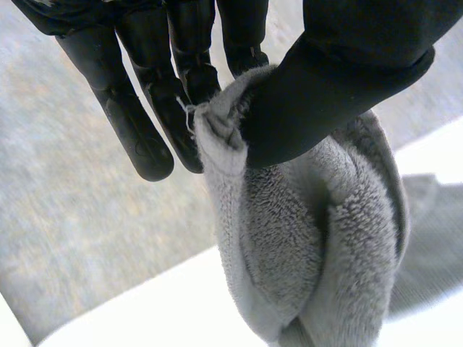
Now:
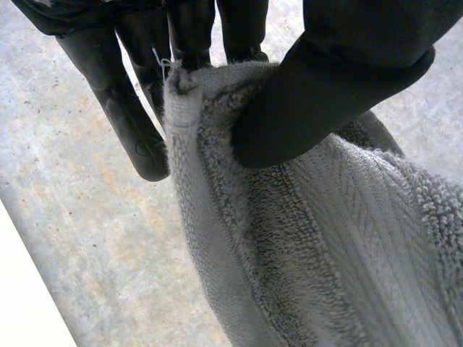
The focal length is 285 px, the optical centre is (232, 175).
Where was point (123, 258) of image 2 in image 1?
[15, 92]
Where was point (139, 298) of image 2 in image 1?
[36, 148]
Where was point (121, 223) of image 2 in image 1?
[16, 44]
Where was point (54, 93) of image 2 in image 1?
out of view
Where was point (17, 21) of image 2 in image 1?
out of view
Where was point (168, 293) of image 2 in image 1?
[76, 147]
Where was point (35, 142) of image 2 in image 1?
out of view
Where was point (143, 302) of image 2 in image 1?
[41, 153]
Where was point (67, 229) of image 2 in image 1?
out of view
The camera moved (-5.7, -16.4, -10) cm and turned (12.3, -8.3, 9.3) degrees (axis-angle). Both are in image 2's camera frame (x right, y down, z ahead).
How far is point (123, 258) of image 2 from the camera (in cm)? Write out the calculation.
Same point in image 1: (15, 92)
Lens distortion: small
Without the rotation = (15, 92) rotated by (-12.3, 8.3, -9.3) degrees = (74, 188)
Shift in y = 188 - 258 = -70 px
Pixels from centre = 188 - 175 = 13 px
Depth = (focal length * move down - pixels from centre * move ahead) / shift = (285 * (-16.4) - 13 * (-10)) / (-70) = (-4674 - (-130)) / (-70) = -4544 / (-70) = 64.9 cm
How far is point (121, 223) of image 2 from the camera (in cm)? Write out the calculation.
Same point in image 1: (16, 44)
Lens distortion: small
Without the rotation = (16, 44) rotated by (-12.3, 8.3, -9.3) degrees = (74, 148)
Shift in y = 148 - 223 = -75 px
Pixels from centre = 148 - 175 = -27 px
Depth = (focal length * move down - pixels from centre * move ahead) / shift = (285 * (-16.4) - (-27) * (-10)) / (-75) = (-4674 - 270) / (-75) = -4944 / (-75) = 65.9 cm
